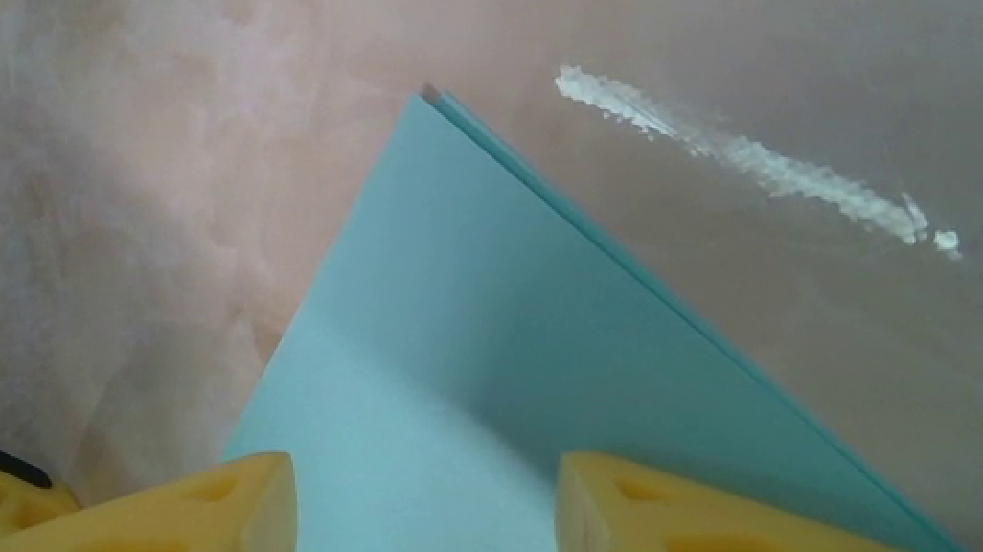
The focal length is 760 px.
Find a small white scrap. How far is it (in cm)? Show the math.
Location: (778, 175)
Edge pixels: (556, 83), (959, 242)
Span in pixels = √((959 - 556)² + (242 - 83)²) = 433 px
True span ≈ 4.6 cm
Distance = focal length · true span / span in pixels = 760 · 4.6 / 433 = 8.1 cm
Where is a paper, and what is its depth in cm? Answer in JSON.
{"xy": [476, 338], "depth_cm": 10.5}
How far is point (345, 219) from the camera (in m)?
0.12
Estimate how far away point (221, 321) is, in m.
0.14
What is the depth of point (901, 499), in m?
0.07
